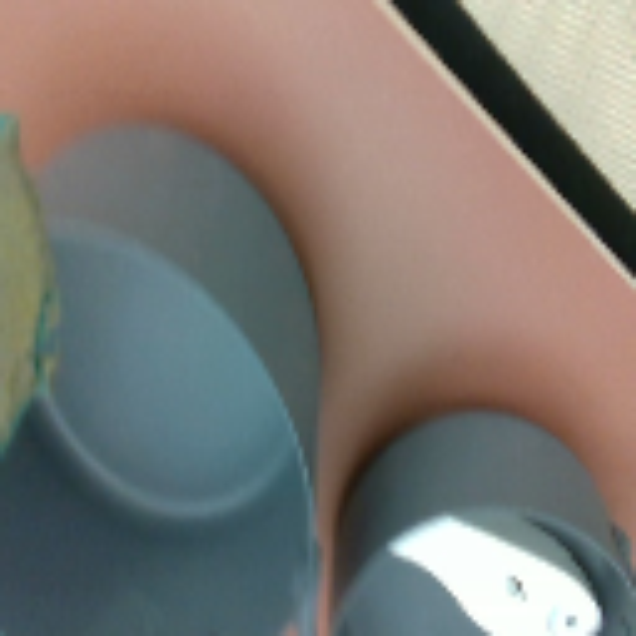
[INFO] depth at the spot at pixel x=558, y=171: 8.9 inches.
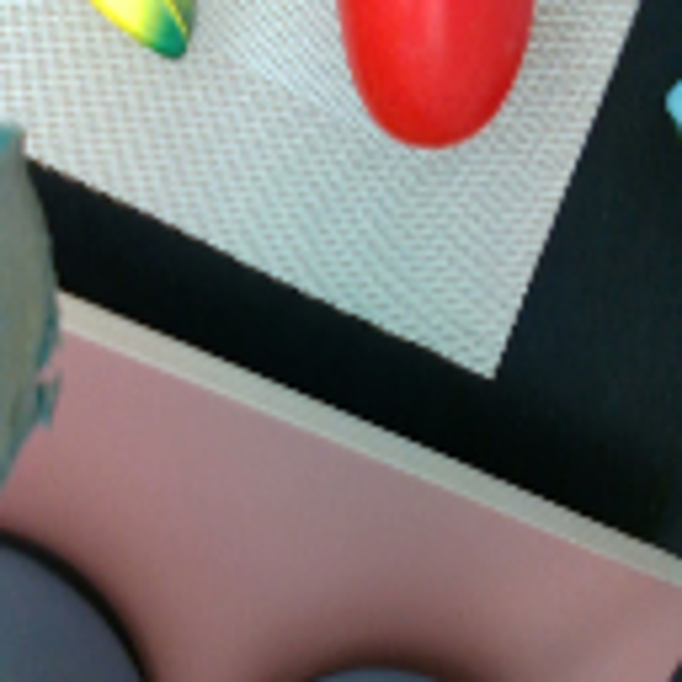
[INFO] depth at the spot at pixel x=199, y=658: 7.8 inches.
